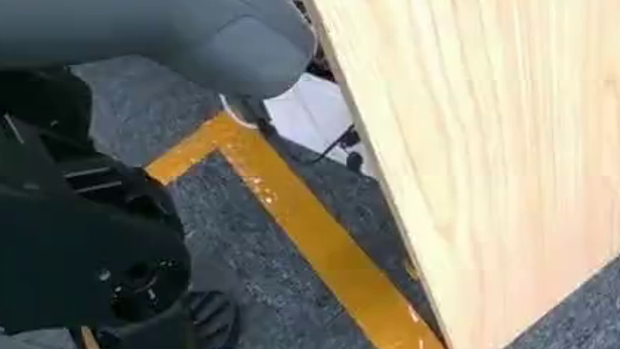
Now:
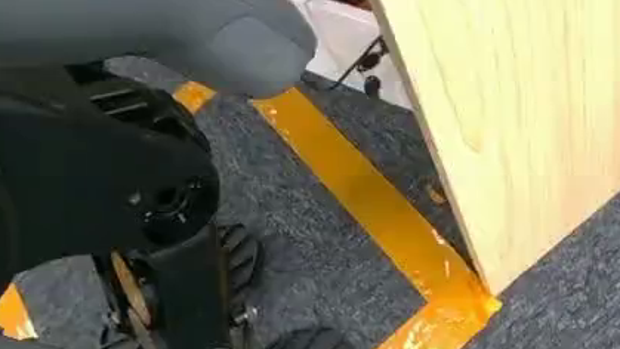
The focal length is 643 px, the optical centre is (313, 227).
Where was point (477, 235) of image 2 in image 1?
[448, 315]
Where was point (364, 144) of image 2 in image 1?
[344, 216]
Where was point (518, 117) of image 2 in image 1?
[489, 206]
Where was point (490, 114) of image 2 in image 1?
[461, 203]
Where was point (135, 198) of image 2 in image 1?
[104, 275]
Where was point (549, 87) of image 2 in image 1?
[520, 179]
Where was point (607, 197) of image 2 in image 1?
[580, 282]
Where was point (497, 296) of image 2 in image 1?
out of view
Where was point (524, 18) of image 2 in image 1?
[494, 115]
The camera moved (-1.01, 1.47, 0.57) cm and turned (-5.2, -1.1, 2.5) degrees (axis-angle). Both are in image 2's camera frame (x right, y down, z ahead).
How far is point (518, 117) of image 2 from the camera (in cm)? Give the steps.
In image 1: (489, 206)
Lens distortion: small
With the camera's turn undone = (489, 206) rotated by (5.2, 1.1, -2.5) degrees = (501, 139)
Shift in y = 139 - 117 = 22 px
Pixels from centre = 139 - 227 = -88 px
Depth = (focal length * move down - pixels from centre * move ahead) / shift = (643 * 1.47 - (-88) * 0.57) / 22 = (945.21 - (-50.16)) / 22 = 995.37 / 22 = 45.2 cm
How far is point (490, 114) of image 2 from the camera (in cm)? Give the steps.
In image 1: (461, 203)
Lens distortion: small
With the camera's turn undone = (461, 203) rotated by (5.2, 1.1, -2.5) degrees = (473, 137)
Shift in y = 137 - 114 = 23 px
Pixels from centre = 137 - 227 = -90 px
Depth = (focal length * move down - pixels from centre * move ahead) / shift = (643 * 1.47 - (-90) * 0.57) / 23 = (945.21 - (-51.3)) / 23 = 996.51 / 23 = 43.3 cm
